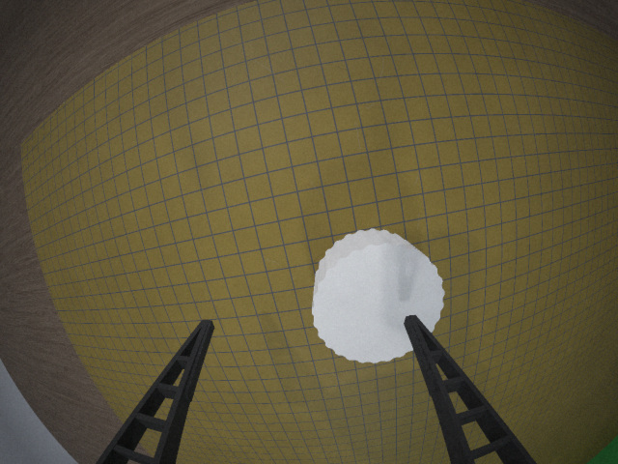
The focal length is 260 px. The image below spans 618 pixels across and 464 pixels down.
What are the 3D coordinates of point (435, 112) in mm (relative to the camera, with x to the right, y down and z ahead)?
(62, -59, 109)

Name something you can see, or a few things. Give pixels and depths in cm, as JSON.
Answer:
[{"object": "cap", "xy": [374, 295], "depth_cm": 9.9}]

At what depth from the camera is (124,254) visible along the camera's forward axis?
134mm

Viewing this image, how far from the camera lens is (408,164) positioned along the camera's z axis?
0.378 feet

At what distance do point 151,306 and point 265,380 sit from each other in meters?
0.086

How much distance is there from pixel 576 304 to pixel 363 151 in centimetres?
21.1

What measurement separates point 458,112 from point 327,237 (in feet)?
0.305

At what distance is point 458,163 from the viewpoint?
11.3 centimetres

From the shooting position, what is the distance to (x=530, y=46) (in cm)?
9.2

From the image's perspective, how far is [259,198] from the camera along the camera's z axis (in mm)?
123

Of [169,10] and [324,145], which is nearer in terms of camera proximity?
[324,145]

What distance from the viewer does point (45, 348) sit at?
106.2 cm

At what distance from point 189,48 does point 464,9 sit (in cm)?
15.9

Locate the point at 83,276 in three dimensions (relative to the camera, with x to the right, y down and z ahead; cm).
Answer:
(-16.7, 3.3, 14.1)

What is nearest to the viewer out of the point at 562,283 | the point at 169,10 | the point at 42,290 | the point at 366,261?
the point at 366,261

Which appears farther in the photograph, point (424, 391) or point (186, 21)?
point (186, 21)

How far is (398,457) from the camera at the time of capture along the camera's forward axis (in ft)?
0.529

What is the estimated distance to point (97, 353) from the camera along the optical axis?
0.157m
